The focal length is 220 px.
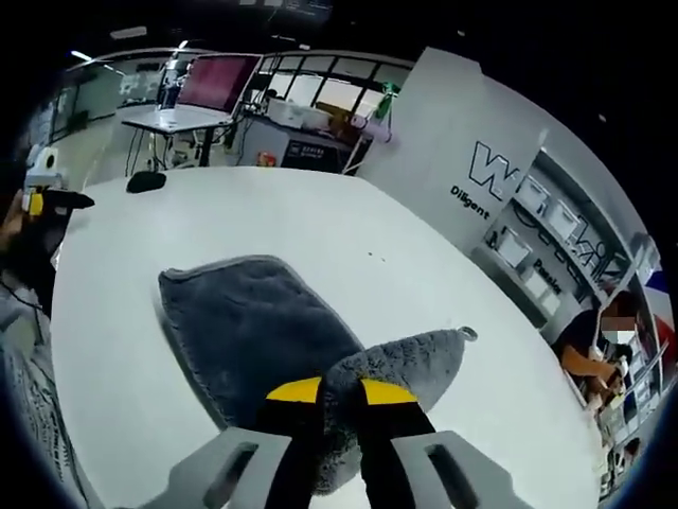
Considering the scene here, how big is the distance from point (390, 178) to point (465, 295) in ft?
7.568

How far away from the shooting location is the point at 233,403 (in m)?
0.149

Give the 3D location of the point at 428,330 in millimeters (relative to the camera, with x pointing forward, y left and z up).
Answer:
(380, -161, -109)

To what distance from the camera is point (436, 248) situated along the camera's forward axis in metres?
0.747

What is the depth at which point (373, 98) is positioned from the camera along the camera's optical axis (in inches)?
107.40

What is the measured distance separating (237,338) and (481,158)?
2663 mm

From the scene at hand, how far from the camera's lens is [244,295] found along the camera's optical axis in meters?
0.233

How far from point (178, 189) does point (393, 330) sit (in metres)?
0.537

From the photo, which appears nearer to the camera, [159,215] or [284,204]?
[159,215]

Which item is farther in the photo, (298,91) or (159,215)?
(298,91)

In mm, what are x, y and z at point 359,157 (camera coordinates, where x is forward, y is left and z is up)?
(2508, -232, 1410)

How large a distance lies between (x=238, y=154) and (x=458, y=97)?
2.798 m

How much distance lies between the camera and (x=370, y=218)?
67.0 cm

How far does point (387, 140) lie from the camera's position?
2159mm

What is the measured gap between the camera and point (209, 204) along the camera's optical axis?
39.0cm

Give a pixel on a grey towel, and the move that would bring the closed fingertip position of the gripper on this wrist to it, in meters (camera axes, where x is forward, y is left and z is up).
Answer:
[260, 339], offset (0.078, 0.092, -0.013)

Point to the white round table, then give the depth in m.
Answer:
[350, 244], 0.494 m

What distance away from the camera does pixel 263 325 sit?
219mm
